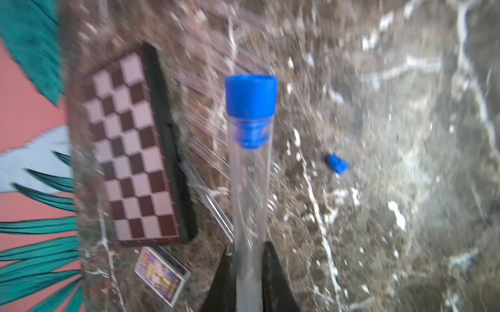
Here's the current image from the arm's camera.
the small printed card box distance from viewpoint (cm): 28.8
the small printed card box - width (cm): 9.1
